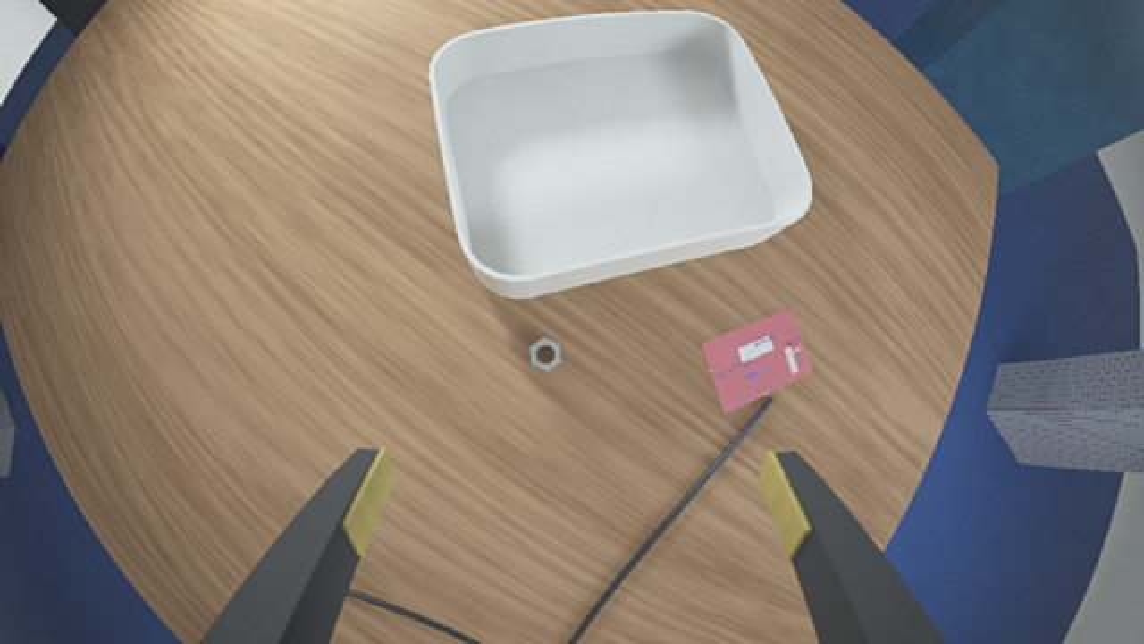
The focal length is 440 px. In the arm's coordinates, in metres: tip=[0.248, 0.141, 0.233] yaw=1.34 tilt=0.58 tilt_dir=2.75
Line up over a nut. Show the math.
Nut: pixel (546, 344)
Spot straight below the gripper: (546, 410)
Offset right in the picture: about -0.001 m
Offset up in the picture: about 0.044 m
Picture right, in the arm's axes = (cos(yaw), sin(yaw)) = (cos(1.34), sin(1.34)) = (0.229, 0.973)
Picture up, in the arm's axes = (-sin(yaw), cos(yaw)) = (-0.973, 0.229)
Move = offset right * picture right + offset up * picture up = -0.001 * (0.229, 0.973) + 0.044 * (-0.973, 0.229) = (-0.043, 0.009) m
Goal = tip + move = (0.248, 0.141) + (-0.043, 0.009) = (0.205, 0.150) m
Length of the move = sqrt((-0.043)^2 + 0.009^2) = 0.044 m
Lined up before moving (within 0.02 m)? 0.044 >= 0.02, so no
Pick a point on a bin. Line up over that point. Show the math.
Bin: pixel (610, 147)
Spot straight below the gripper: (546, 410)
Offset right in the picture: about 0.044 m
Offset up in the picture: about 0.193 m
Picture right, in the arm's axes = (cos(yaw), sin(yaw)) = (cos(1.34), sin(1.34)) = (0.229, 0.973)
Picture up, in the arm's axes = (-sin(yaw), cos(yaw)) = (-0.973, 0.229)
Move = offset right * picture right + offset up * picture up = 0.044 * (0.229, 0.973) + 0.193 * (-0.973, 0.229) = (-0.178, 0.087) m
Goal = tip + move = (0.248, 0.141) + (-0.178, 0.087) = (0.070, 0.228) m
Length of the move = sqrt((-0.178)^2 + 0.087^2) = 0.198 m
Lined up before moving (within 0.02 m)? 0.198 >= 0.02, so no
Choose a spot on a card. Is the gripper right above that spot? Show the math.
Card: pixel (757, 360)
Spot straight below the gripper: (546, 410)
Offset right in the picture: about 0.154 m
Offset up in the picture: about 0.034 m
Picture right, in the arm's axes = (cos(yaw), sin(yaw)) = (cos(1.34), sin(1.34)) = (0.229, 0.973)
Picture up, in the arm's axes = (-sin(yaw), cos(yaw)) = (-0.973, 0.229)
Move = offset right * picture right + offset up * picture up = 0.154 * (0.229, 0.973) + 0.034 * (-0.973, 0.229) = (0.002, 0.158) m
Goal = tip + move = (0.248, 0.141) + (0.002, 0.158) = (0.250, 0.299) m
Length of the move = sqrt(0.002^2 + 0.158^2) = 0.158 m
Lined up (within 0.02 m)? 0.158 >= 0.02, so no
